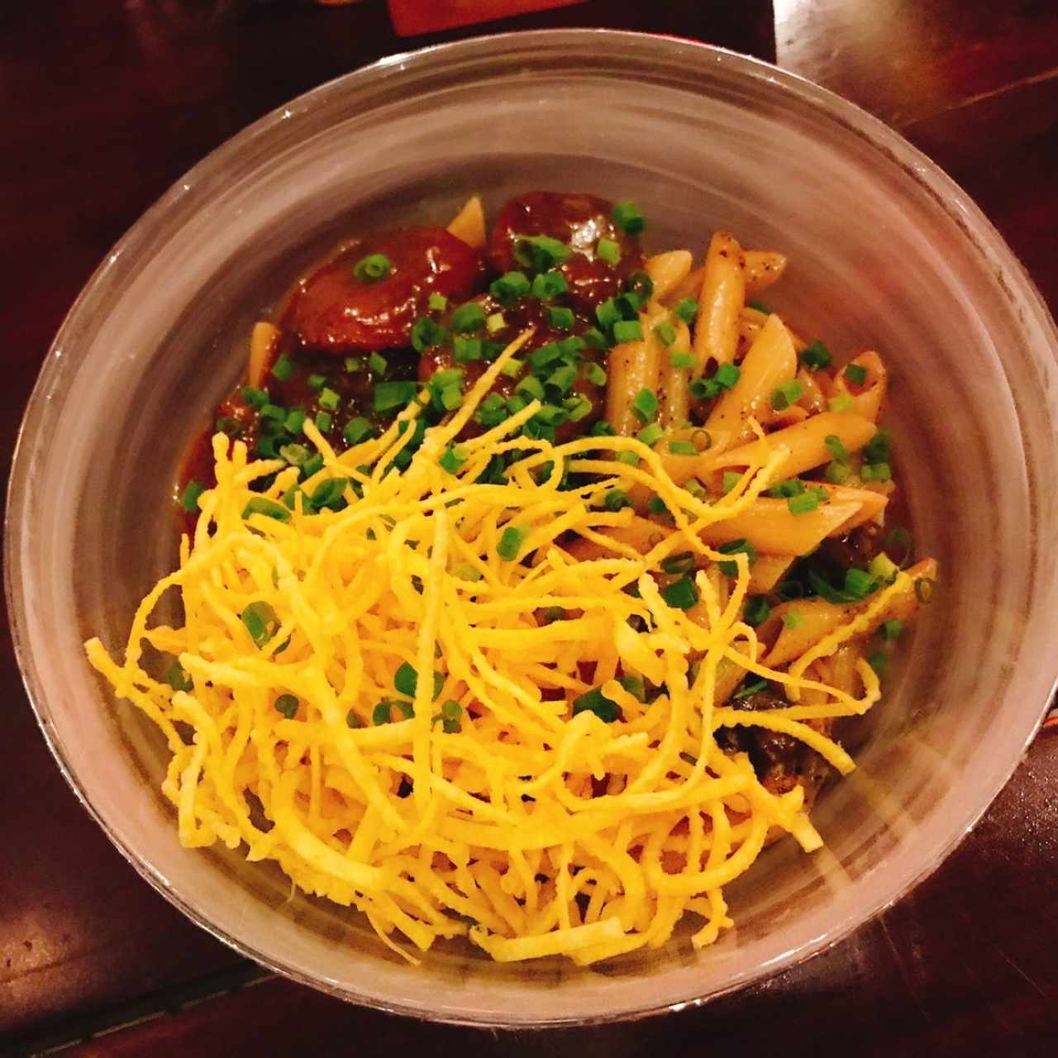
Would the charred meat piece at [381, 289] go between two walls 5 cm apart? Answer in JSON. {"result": true}
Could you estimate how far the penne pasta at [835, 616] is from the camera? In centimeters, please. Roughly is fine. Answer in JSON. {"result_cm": 36}
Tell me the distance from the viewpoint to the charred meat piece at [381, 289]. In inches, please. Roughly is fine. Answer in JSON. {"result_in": 15}
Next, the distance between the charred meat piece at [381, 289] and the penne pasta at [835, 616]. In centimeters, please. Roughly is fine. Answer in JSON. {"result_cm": 13}
